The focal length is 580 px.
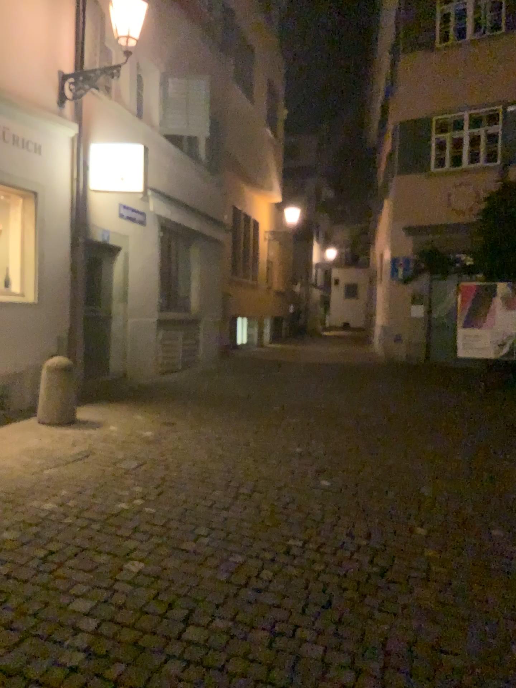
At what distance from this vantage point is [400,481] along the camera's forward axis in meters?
4.90

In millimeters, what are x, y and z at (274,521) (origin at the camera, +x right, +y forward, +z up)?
(113, 3834, -1218)

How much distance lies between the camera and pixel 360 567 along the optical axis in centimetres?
329

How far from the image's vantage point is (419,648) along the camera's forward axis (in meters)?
2.59

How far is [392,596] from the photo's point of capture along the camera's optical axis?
3.00 metres

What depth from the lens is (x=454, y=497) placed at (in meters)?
4.61

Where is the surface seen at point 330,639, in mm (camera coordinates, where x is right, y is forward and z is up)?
(326, 2580, -1343)

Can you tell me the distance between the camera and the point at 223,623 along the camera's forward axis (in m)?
2.63

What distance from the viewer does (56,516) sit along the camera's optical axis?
365cm

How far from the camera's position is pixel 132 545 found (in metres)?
3.32

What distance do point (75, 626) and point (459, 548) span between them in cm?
237

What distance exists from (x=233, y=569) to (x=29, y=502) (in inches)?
61.2

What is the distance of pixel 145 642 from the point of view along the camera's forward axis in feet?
8.07

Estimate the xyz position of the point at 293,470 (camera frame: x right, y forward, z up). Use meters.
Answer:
(0.31, 4.96, -1.14)
